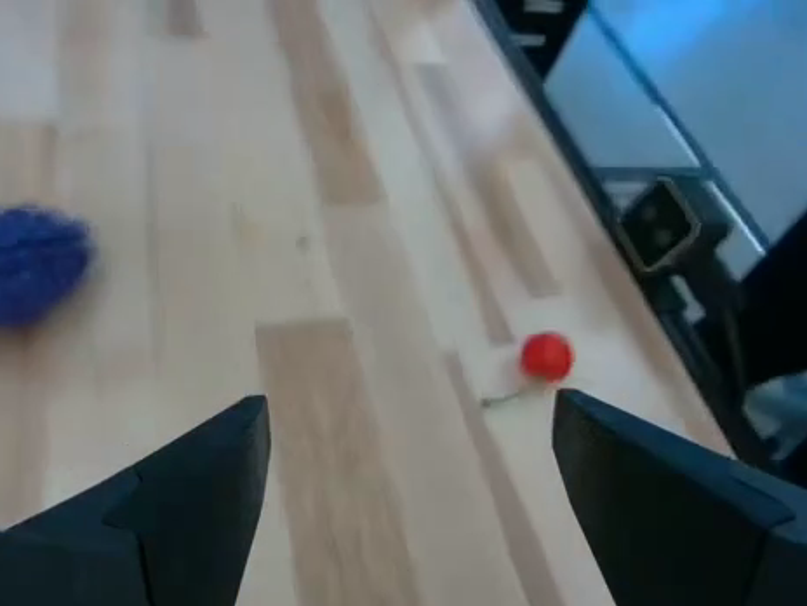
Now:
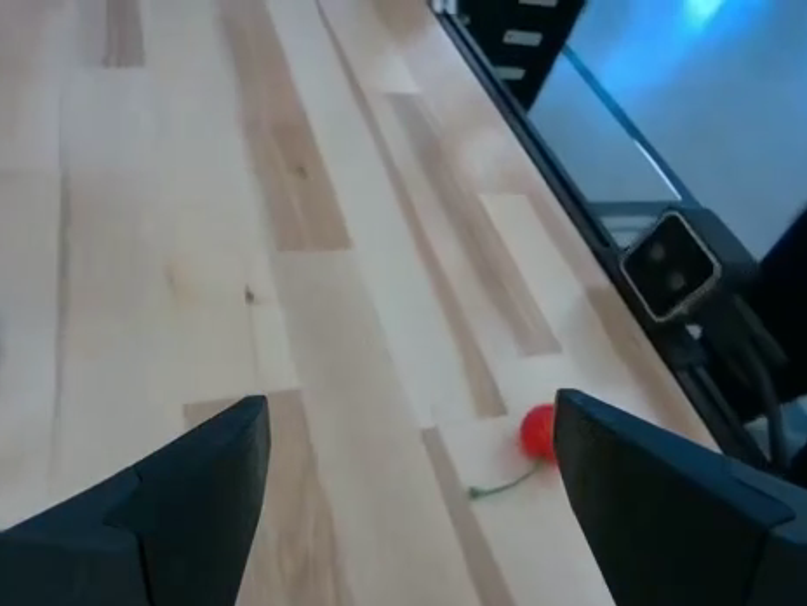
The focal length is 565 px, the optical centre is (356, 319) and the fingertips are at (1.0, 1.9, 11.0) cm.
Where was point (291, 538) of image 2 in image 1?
[339, 435]
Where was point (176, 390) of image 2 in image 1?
[246, 313]
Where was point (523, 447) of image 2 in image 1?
[525, 368]
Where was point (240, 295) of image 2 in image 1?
[294, 241]
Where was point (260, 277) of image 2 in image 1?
[310, 226]
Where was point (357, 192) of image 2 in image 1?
[391, 154]
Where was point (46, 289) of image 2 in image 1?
[139, 230]
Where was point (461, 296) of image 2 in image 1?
[479, 246]
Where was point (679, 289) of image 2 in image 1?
[666, 244]
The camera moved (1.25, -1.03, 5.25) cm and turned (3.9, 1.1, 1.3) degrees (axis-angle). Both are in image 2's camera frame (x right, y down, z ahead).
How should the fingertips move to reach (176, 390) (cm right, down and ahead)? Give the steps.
In image 1: (246, 313)
Lens distortion: small
With the camera's turn undone = (246, 313) rotated by (-3.9, -1.1, -1.3) degrees = (235, 354)
Parallax in x = 235 − 176 = 59 px
Pixels from centre = 235 − 356 = -121 px
Depth = (focal length × move right − pixels from centre × move ahead) ÷ parallax = (565 × 1.25 − (-121) × 5.25) ÷ 59 = (706.25 − (-635.25)) ÷ 59 = 1341.5 ÷ 59 = 22.7 cm
Right of the camera = (x − centre x) × depth ÷ focal length = (176 − 356) × 22.7 ÷ 565 = -7.2 cm
Down from the camera = (y − centre y) × depth ÷ focal length = (390 − 319) × 22.7 ÷ 565 = 2.9 cm
From the fingertips = (right, down, depth) − fingertips = (-7.2, 2.9, 22.7) − (1.0, 1.9, 11.0) = (-8.2, 1.0, 11.7) cm
Would the fingertips close on that exact spot? no
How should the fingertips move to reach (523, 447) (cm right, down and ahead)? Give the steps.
In image 1: (525, 368)
Lens distortion: small
With the camera's turn undone = (525, 368) rotated by (-3.9, -1.1, -1.3) degrees = (516, 403)
Parallax in y = 403 − 447 = -44 px
Pixels from centre = 403 − 319 = 84 px
Depth = (focal length × move down − pixels from centre × move ahead) ÷ parallax = (565 × (-1.03) − 84 × 5.25) ÷ (-44) = (-581.95 − 441) ÷ (-44) = -1022.95 ÷ (-44) = 23.2 cm
Right of the camera = (x − centre x) × depth ÷ focal length = (523 − 356) × 23.2 ÷ 565 = 6.9 cm
Down from the camera = (y − centre y) × depth ÷ focal length = (447 − 319) × 23.2 ÷ 565 = 5.3 cm
From the fingertips = (right, down, depth) − fingertips = (6.9, 5.3, 23.2) − (1.0, 1.9, 11.0) = (5.9, 3.4, 12.2) cm
Would the fingertips close on that exact spot? no
